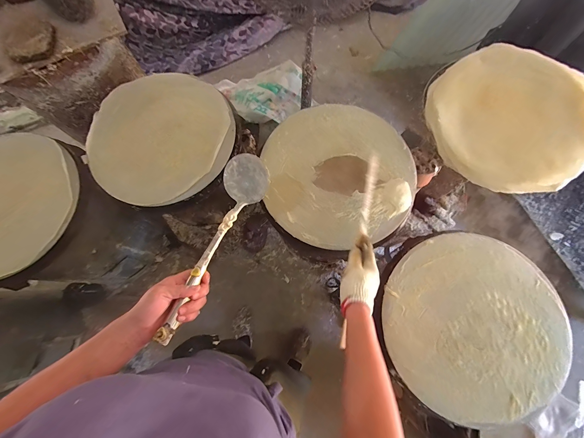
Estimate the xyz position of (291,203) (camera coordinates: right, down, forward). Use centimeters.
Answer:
(-0.2, -3.7, 65.3)

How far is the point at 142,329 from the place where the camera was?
0.372 metres

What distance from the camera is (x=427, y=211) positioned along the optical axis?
1.021 metres

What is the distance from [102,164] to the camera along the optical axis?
2.315ft

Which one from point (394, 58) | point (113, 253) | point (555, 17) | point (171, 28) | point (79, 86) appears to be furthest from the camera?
point (171, 28)

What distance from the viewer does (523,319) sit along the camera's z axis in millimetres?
583

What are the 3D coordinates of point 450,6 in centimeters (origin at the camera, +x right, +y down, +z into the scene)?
(73.0, -97.5, 122.3)

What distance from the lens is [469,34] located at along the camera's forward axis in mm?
1517

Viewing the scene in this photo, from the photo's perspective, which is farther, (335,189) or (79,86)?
(79,86)

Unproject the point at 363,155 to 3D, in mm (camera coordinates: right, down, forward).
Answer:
(180, -160, 673)

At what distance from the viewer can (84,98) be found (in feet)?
2.632

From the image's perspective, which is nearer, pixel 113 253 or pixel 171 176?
pixel 171 176

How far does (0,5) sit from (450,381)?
1.468 meters

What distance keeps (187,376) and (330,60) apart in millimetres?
2139

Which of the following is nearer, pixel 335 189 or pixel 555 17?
pixel 335 189

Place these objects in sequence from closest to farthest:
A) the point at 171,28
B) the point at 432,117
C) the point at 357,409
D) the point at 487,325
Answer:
1. the point at 357,409
2. the point at 487,325
3. the point at 432,117
4. the point at 171,28

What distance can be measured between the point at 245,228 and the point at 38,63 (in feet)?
3.283

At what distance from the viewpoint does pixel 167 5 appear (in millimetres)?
1743

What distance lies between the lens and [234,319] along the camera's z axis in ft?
4.331

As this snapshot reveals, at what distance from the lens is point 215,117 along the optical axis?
28.08 inches

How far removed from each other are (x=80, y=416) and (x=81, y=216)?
61.6 centimetres

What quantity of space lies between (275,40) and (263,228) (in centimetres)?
138.7

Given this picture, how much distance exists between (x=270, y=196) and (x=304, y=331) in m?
0.910
